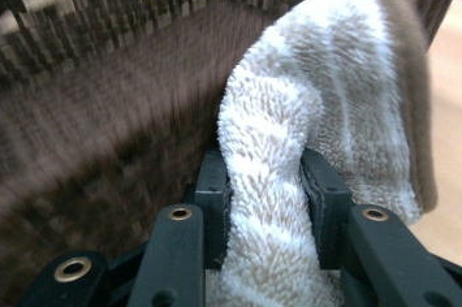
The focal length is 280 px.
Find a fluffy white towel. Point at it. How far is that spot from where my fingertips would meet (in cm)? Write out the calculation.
Where the fingertips would meet: pixel (258, 172), depth ≈ 11.2 cm
Fluffy white towel: pixel (324, 106), depth ≈ 9.6 cm
Forward = object depth − fingertip depth = 9.6 − 11.2 = -1.6 cm
Right of the fingertips ≈ 2.1 cm
Down from the fingertips ≈ -2.4 cm
Straight-line distance = √(forward² + right² + down²) = √((-1.6)² + 2.1² + (-2.4)²) = 3.6 cm
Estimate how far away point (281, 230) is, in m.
0.079
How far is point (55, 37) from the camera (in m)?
0.269
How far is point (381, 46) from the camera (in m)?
0.082
